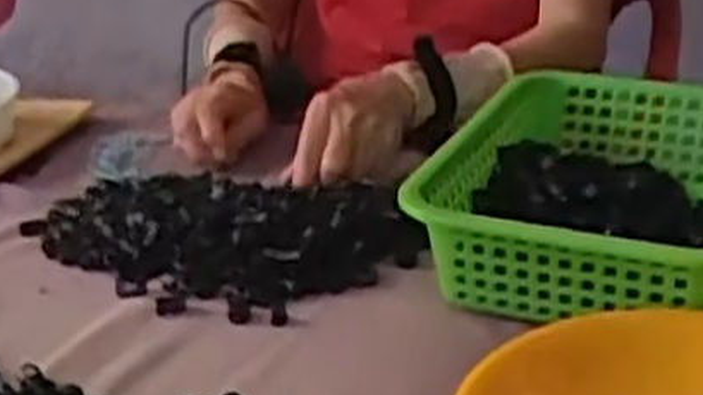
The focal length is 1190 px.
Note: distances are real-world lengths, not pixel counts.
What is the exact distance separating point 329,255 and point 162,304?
11.6cm

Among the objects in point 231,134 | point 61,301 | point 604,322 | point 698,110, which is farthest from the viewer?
point 231,134

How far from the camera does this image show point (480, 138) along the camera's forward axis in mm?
816

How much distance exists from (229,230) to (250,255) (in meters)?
0.03

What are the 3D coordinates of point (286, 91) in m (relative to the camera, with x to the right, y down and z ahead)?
(-0.061, -0.098, 1.113)

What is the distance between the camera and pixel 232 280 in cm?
78.6

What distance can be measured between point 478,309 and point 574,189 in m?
0.12

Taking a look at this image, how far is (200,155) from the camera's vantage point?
94.7 centimetres

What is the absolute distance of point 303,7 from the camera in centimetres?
118.1

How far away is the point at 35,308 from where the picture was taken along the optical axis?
76.9 cm

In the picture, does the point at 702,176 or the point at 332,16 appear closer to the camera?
the point at 702,176

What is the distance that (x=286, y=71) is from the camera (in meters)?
1.13

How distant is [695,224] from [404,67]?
27.1cm

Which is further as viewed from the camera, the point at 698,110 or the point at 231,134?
the point at 231,134

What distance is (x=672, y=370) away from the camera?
25.18 inches

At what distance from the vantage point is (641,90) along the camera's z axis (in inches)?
35.86

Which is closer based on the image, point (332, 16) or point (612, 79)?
point (612, 79)

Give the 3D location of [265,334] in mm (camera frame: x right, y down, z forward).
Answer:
(-53, 85, 737)

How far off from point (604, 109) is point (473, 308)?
26.6 cm

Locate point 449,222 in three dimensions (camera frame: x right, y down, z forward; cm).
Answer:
(5.8, 1.5, 69.9)

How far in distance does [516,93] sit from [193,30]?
52.4 centimetres

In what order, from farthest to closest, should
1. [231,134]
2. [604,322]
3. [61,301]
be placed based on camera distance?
[231,134] > [61,301] > [604,322]

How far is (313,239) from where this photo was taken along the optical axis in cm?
78.8
